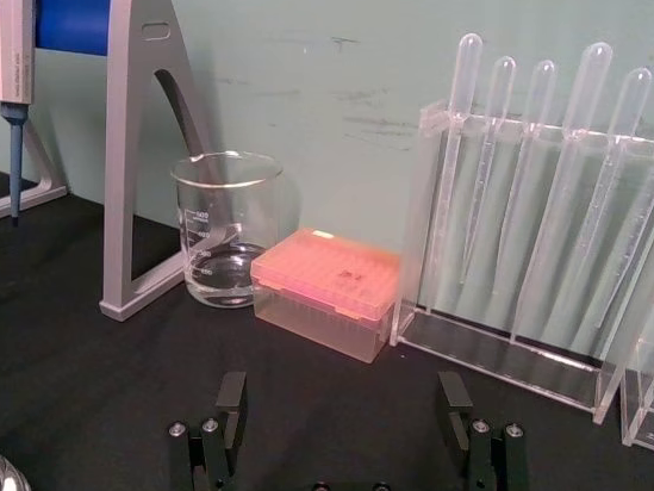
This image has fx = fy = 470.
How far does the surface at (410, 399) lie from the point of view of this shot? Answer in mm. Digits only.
325
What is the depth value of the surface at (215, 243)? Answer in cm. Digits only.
37.8
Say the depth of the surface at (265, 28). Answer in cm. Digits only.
39.1
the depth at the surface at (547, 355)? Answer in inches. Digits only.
14.5
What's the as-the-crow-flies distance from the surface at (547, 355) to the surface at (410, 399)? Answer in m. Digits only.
0.124
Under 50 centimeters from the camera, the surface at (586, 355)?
yep
